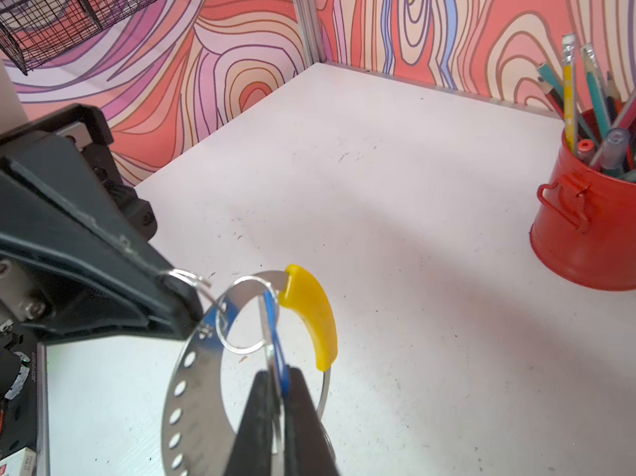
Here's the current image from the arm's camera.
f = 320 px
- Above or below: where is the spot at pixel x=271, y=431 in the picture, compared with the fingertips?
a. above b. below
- b
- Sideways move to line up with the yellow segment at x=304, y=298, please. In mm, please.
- 15 millimetres to the right
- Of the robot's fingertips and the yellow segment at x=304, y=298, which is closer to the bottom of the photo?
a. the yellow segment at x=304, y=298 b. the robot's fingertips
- b
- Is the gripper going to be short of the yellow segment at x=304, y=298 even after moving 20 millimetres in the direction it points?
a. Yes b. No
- a
